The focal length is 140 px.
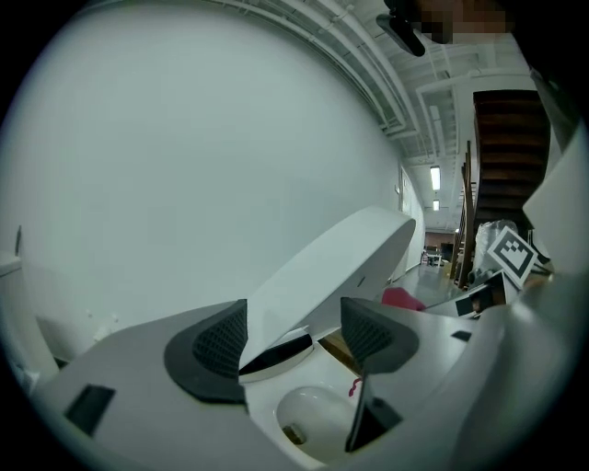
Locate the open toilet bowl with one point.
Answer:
[308,416]

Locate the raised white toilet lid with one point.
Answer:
[341, 262]

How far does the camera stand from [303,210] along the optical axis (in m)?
0.755

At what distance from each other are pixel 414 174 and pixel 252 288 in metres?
4.326

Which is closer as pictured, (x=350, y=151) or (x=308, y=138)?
(x=308, y=138)

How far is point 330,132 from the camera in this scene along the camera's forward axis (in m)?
0.865

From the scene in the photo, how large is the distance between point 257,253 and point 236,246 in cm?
10.3

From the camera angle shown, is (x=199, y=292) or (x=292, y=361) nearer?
(x=292, y=361)

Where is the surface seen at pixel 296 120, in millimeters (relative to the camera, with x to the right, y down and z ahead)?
(11, -681, 688)

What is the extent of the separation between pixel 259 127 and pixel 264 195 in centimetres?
34.9

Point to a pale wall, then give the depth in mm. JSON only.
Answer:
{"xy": [184, 156], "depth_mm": 404}

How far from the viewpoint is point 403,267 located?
2362 millimetres

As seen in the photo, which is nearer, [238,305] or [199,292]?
[238,305]

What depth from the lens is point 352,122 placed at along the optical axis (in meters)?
1.035

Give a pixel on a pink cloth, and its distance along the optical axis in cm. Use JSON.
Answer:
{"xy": [401, 298], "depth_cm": 14.9}

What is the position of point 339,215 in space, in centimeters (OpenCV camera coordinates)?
(31.2, -13.8, 94.8)

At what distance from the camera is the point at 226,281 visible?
540 mm

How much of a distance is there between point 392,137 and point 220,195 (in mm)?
2428

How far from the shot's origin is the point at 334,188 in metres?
0.905

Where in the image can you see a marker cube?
(512,255)

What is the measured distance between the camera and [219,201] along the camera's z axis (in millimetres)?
505

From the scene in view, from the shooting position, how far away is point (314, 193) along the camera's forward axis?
0.796 metres
